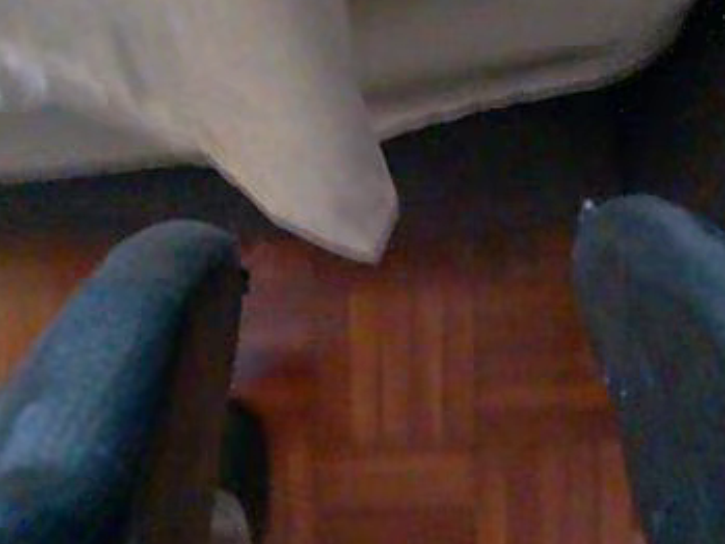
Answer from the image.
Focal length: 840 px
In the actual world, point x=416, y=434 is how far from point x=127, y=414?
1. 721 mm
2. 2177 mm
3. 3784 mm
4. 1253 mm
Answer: 1
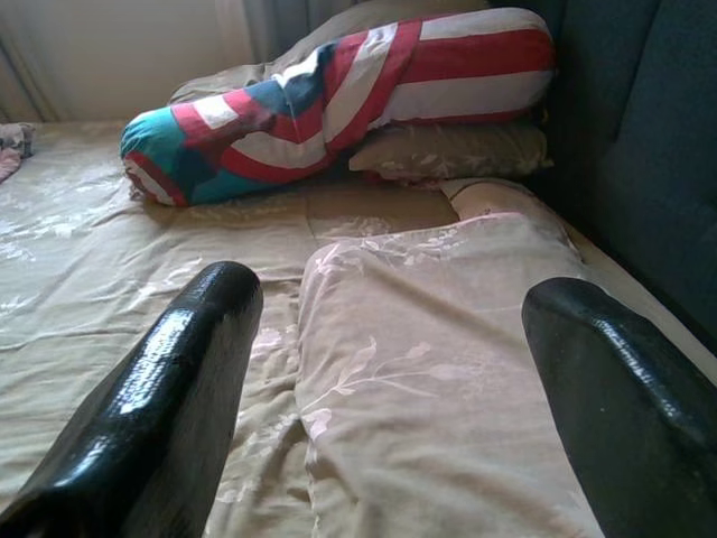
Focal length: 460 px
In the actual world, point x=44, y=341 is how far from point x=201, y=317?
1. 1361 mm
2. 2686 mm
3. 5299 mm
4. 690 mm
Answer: 4
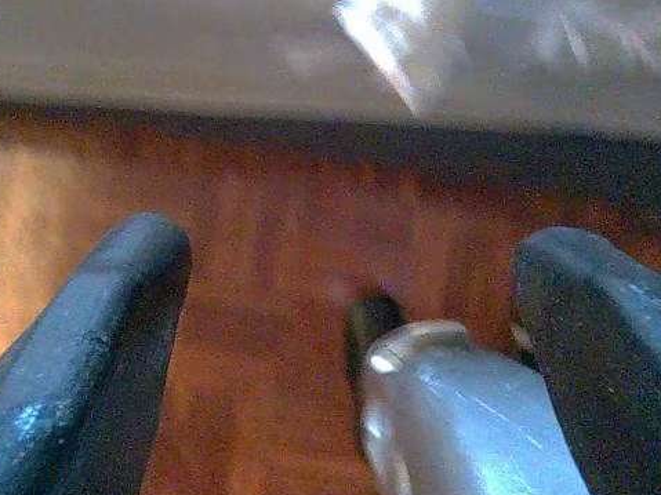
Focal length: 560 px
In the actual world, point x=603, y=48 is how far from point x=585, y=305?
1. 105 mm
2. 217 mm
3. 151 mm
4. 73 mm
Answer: 2
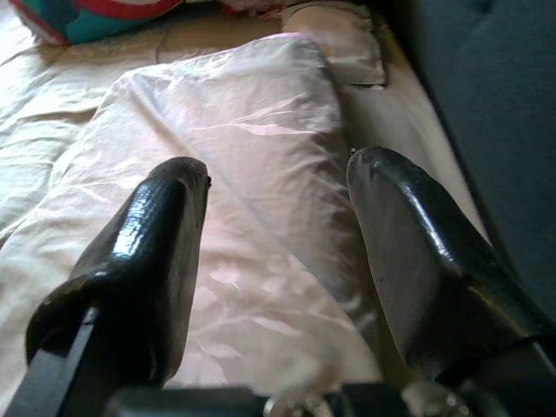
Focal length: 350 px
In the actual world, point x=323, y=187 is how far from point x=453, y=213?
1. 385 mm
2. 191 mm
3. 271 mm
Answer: 3
